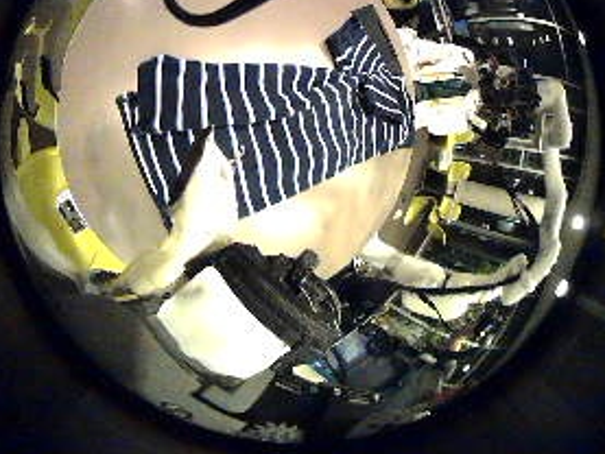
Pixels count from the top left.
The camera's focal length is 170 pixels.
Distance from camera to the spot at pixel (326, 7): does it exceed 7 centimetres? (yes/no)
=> Yes.
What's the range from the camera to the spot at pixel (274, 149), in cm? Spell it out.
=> Twenty-one centimetres.
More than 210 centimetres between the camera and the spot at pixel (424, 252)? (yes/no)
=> Yes.
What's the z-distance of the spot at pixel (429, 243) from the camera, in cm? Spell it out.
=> Three hundred seventy-three centimetres.
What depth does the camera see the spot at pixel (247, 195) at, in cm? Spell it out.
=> Twenty-four centimetres.
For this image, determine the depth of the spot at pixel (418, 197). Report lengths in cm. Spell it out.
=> Two hundred fifty-three centimetres.
